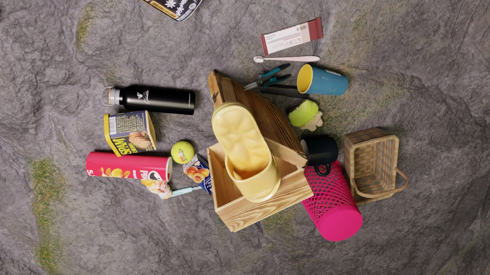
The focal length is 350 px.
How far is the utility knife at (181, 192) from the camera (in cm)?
111.7
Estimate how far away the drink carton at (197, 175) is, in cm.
107.2
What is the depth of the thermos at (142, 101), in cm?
90.1
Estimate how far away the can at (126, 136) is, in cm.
91.3
